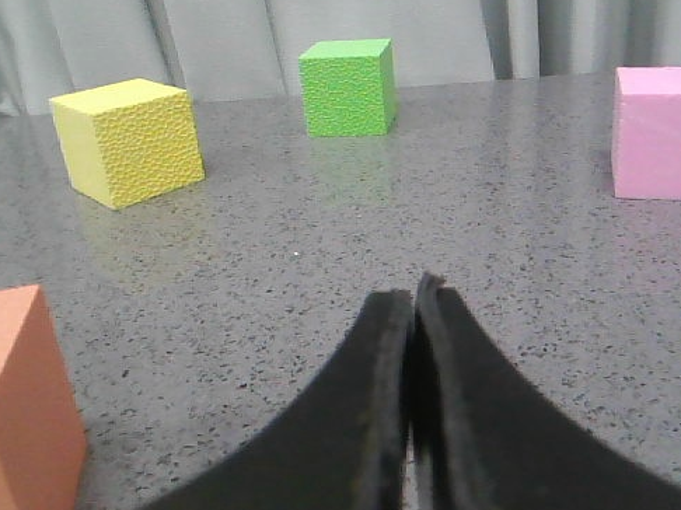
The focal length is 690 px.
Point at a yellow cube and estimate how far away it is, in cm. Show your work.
Location: (125, 140)
Edges: (63, 158), (195, 127)
Apparent size = √((195 − 63)² + (158 − 127)²) = 136 px
Actual size ≈ 8.7 cm
Depth = focal length × actual size ÷ apparent size = 690 × 8.7 ÷ 136 = 44.1 cm
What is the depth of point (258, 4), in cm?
61.3
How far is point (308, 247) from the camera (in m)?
0.35
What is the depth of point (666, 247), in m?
0.33
